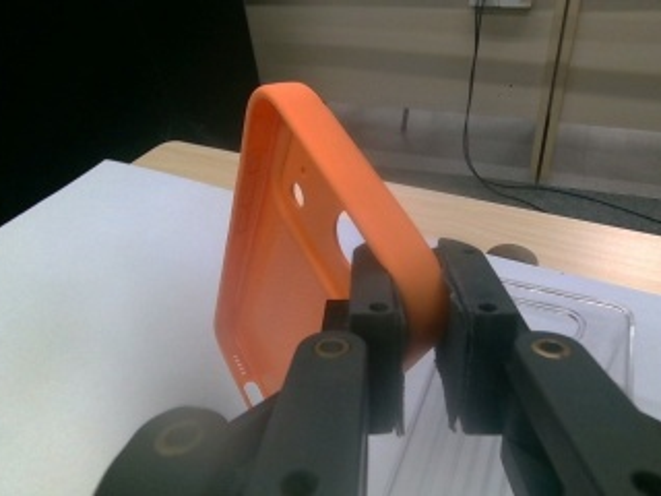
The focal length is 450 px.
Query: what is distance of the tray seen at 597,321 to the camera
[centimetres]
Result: 26.4
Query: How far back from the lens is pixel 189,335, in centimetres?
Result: 38.4
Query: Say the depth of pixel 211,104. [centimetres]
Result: 151.7
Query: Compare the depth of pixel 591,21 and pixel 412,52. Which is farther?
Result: pixel 412,52
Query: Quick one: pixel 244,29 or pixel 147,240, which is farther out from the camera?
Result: pixel 244,29
